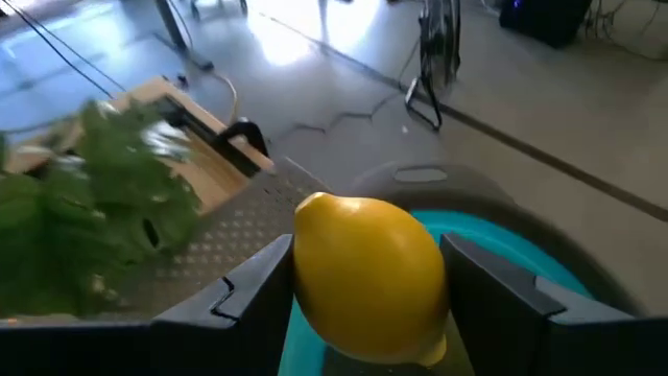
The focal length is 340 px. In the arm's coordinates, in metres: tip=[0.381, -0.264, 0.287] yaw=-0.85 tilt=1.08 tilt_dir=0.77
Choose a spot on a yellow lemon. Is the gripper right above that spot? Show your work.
Yellow lemon: pixel (364, 277)
Where the gripper would land: (373, 245)
Error right in the image ≈ -0.003 m
Error up in the image ≈ -0.020 m
Image right, in the arm's axes = (cos(yaw), sin(yaw)) = (cos(-0.85), sin(-0.85)) = (0.660, -0.751)
Image up, in the arm's axes = (-sin(yaw), cos(yaw)) = (0.751, 0.660)
Move = error right · image right + error up · image up = -0.003 · (0.660, -0.751) + (-0.020) · (0.751, 0.660) = (-0.017, -0.011) m
Goal = tip + move = (0.381, -0.264) + (-0.017, -0.011) = (0.364, -0.275) m
Distance to move = √((-0.017)² + (-0.011)²) = 0.02025 m
Lined up (within 0.02 m)? 0.02025 ≥ 0.02, so no
